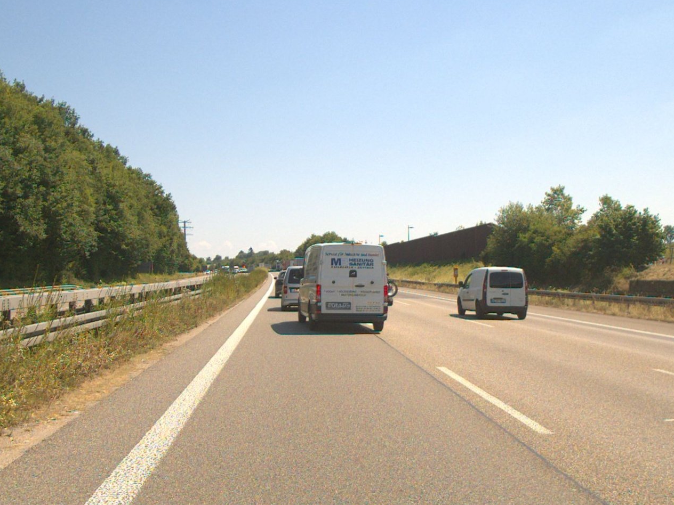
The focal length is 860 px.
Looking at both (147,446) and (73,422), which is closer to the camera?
(147,446)

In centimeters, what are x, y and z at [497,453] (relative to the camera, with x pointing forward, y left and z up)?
(761, -141, -169)

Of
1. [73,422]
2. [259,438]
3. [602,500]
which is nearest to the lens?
[602,500]

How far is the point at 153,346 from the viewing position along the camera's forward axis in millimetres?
17447

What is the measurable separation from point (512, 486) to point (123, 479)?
2.92 meters

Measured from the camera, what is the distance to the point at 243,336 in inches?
822

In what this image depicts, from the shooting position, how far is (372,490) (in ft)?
20.4

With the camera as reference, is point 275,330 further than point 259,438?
Yes

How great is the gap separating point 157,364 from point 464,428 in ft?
24.5

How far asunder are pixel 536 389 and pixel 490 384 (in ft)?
2.43

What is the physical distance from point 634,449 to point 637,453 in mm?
147

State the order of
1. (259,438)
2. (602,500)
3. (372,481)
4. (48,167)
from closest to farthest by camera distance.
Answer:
(602,500), (372,481), (259,438), (48,167)

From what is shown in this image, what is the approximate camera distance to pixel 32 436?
8.31 metres

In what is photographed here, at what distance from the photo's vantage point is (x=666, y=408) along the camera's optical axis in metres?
10.4

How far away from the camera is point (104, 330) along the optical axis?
1703cm

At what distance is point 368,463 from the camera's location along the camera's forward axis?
714cm

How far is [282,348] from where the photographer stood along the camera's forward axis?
58.4ft

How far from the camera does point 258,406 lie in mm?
10021

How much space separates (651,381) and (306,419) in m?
6.31

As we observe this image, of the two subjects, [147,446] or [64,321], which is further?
[64,321]

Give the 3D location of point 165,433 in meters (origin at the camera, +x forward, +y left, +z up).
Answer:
(8.26, 1.67, -1.68)

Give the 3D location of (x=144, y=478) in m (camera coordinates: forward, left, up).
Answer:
(6.47, 1.46, -1.64)

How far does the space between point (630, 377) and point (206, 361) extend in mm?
7090
